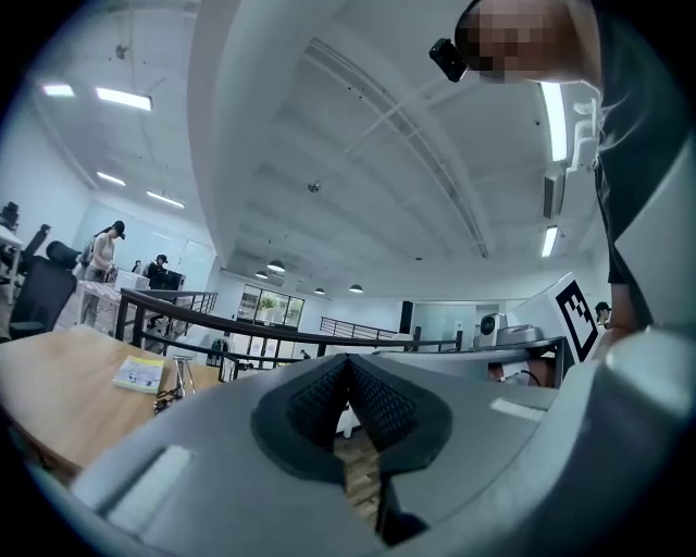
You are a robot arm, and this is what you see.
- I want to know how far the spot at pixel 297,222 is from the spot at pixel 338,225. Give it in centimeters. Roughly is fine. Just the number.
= 123
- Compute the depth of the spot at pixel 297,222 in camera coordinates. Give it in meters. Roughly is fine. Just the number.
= 4.56
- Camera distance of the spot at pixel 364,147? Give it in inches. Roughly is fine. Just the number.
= 83
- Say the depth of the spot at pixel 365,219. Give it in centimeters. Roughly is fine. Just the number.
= 394
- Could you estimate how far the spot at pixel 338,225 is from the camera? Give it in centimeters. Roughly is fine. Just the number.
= 446
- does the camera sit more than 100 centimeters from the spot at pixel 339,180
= Yes.
